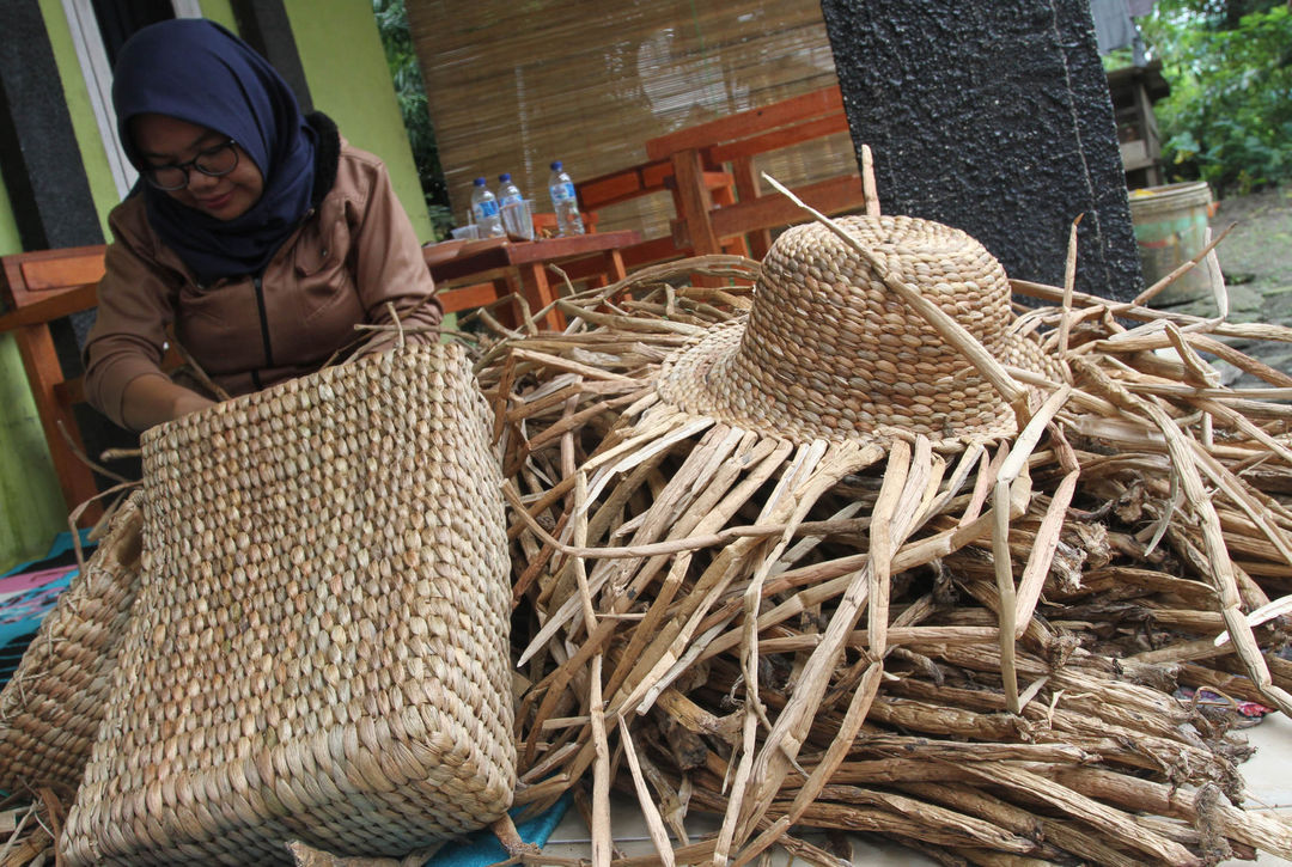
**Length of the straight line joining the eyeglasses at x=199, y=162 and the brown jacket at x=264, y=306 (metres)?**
0.2

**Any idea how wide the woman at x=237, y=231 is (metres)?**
0.4

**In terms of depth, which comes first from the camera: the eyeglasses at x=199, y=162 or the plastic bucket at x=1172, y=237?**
eyeglasses

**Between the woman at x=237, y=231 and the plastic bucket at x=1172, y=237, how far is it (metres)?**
2.6

